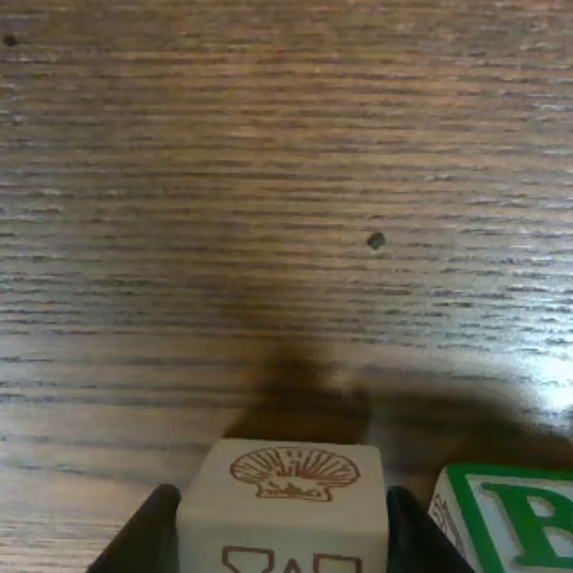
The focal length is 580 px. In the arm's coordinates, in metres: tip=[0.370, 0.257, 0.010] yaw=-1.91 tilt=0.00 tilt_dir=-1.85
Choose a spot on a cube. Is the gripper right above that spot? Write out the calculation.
Cube: pixel (282, 511)
Going straight down, the gripper lands at: (278, 517)
Error right in the image ≈ 0.000 m
Error up in the image ≈ 0.011 m
Image right, in the arm's axes = (cos(yaw), sin(yaw)) = (cos(-1.91), sin(-1.91)) = (-0.333, -0.943)
Image up, in the arm's axes = (-sin(yaw), cos(yaw)) = (0.943, -0.333)
Move = error right · image right + error up · image up = 0.000 · (-0.333, -0.943) + 0.011 · (0.943, -0.333) = (0.010, -0.004) m
New position = tip + move = (0.370, 0.257) + (0.010, -0.004) = (0.380, 0.253) m
Length of the move = √(0.010² + (-0.004)²) = 0.011 m
Lined up (within 0.02 m)? 0.011 < 0.02, so yes
